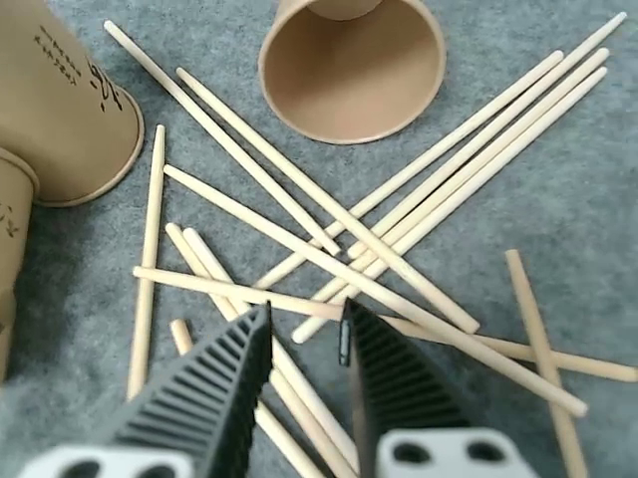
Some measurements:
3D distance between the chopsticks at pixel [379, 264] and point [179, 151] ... 3.7 inches
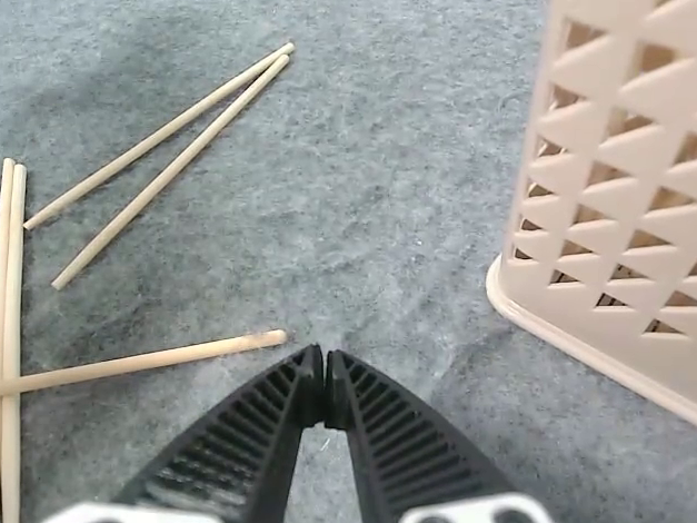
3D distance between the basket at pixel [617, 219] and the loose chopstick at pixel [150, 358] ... 6.6 inches
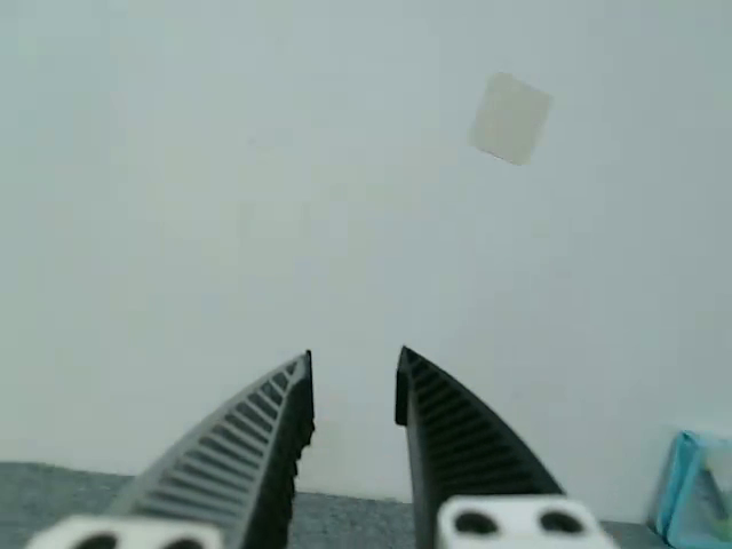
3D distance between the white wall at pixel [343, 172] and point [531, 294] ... 8.2 inches
